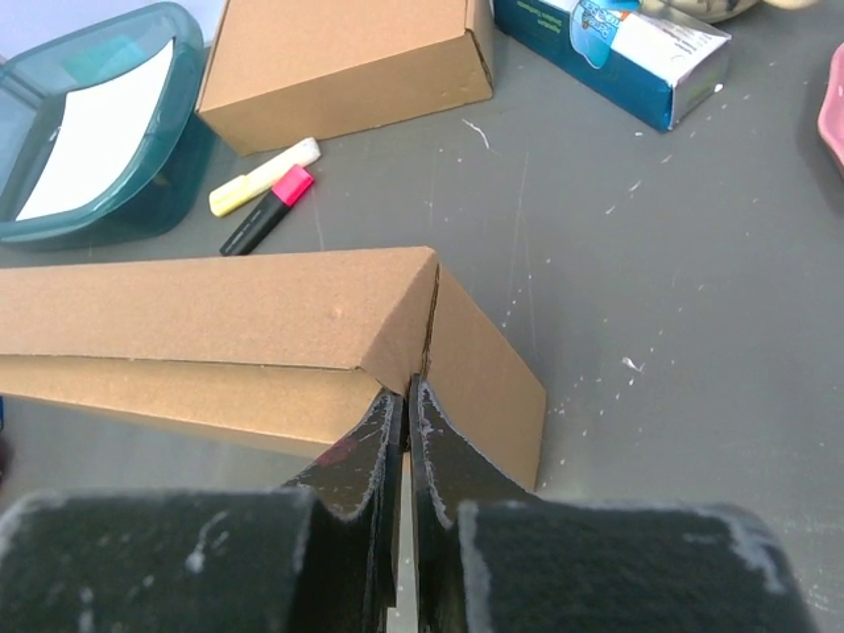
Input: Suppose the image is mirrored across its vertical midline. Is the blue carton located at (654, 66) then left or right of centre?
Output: left
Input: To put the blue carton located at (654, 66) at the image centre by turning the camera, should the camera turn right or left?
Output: right
